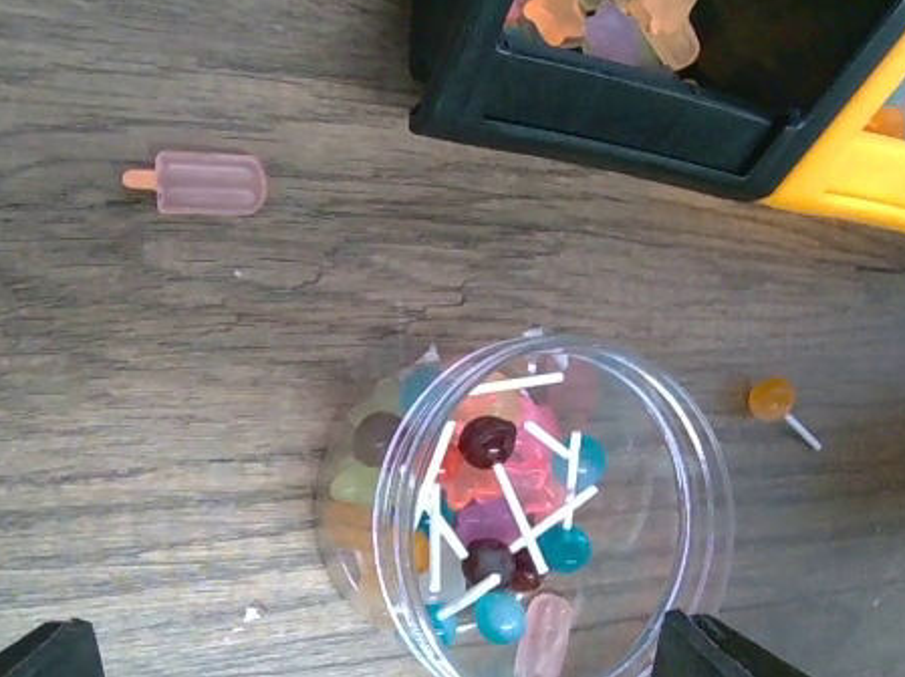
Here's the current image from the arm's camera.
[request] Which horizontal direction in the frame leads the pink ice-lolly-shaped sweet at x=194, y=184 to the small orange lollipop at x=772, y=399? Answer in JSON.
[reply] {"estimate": "right"}
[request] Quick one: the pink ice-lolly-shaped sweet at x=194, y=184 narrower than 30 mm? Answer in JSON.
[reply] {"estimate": true}
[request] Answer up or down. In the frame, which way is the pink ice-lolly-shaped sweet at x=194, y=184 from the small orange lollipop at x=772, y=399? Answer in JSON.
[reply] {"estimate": "up"}
